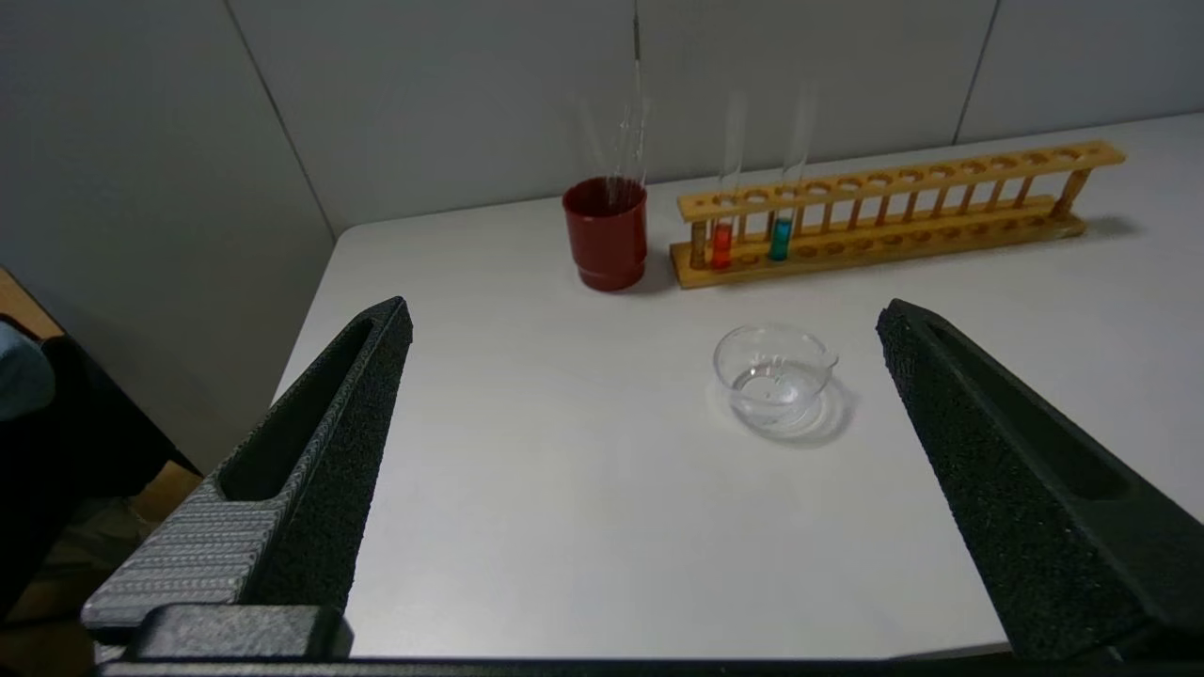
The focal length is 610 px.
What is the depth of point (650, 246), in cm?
65.5
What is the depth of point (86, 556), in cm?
119.1
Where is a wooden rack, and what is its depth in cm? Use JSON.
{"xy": [892, 231], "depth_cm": 60.1}
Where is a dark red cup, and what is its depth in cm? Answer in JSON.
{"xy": [608, 228], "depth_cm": 55.6}
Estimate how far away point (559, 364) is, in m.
0.546
